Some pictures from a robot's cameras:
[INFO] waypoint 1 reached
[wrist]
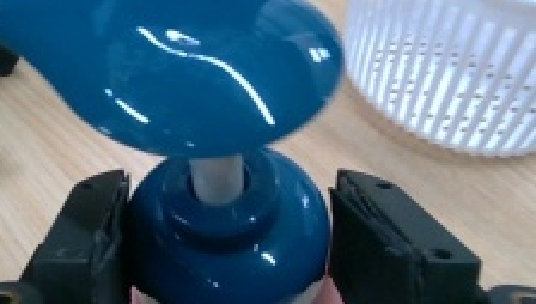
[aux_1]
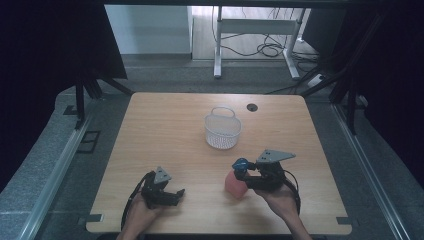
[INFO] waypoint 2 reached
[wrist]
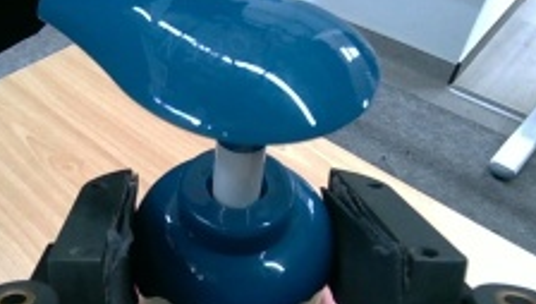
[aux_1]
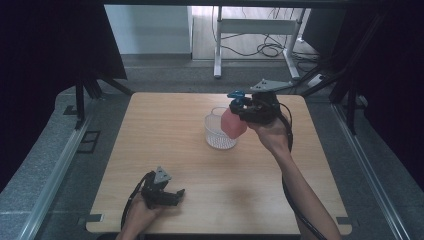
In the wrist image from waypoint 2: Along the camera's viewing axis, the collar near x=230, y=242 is 74 mm out.
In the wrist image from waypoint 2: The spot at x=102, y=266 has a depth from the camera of 65 mm.
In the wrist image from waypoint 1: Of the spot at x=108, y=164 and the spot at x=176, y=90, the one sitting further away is the spot at x=108, y=164.
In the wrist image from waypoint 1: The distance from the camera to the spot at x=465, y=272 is 72 mm.
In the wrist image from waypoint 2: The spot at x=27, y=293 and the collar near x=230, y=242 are 29 mm apart.
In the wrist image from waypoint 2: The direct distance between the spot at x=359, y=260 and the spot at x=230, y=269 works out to 22 mm.
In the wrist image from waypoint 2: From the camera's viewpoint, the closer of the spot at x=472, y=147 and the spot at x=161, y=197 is the spot at x=161, y=197.
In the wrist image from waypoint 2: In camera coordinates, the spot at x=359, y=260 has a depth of 85 mm.
